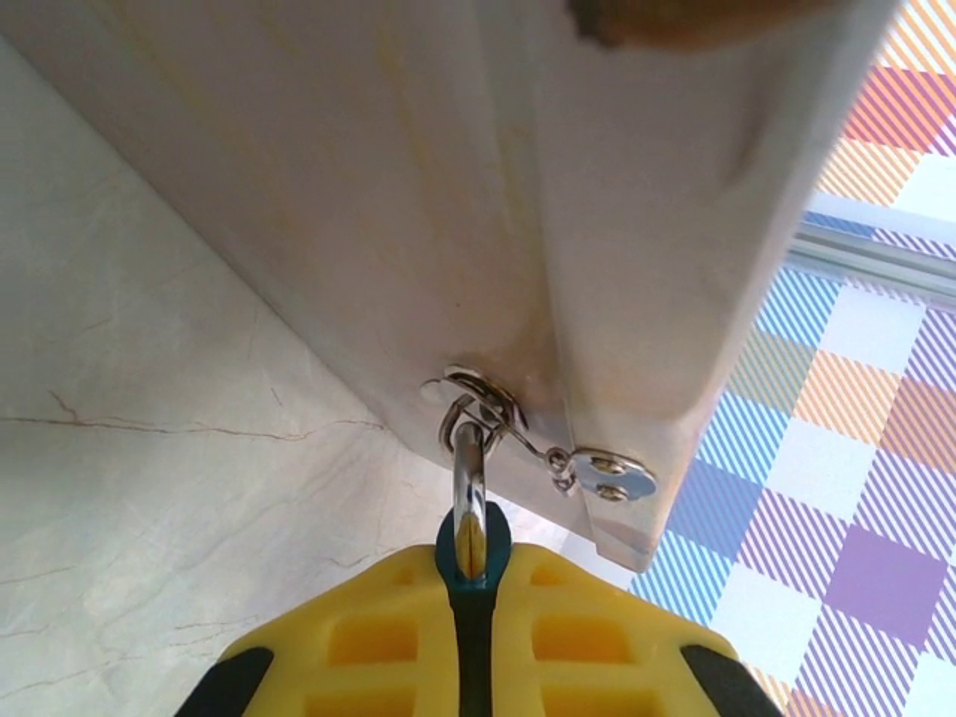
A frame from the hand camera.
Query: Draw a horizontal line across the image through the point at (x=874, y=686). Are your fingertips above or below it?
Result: above
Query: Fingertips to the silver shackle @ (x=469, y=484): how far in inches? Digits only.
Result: 0.7
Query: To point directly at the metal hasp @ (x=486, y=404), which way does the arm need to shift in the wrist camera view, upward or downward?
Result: up
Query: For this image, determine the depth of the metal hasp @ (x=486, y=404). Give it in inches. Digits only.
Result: 3.6
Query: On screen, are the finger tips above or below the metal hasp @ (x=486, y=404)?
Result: below
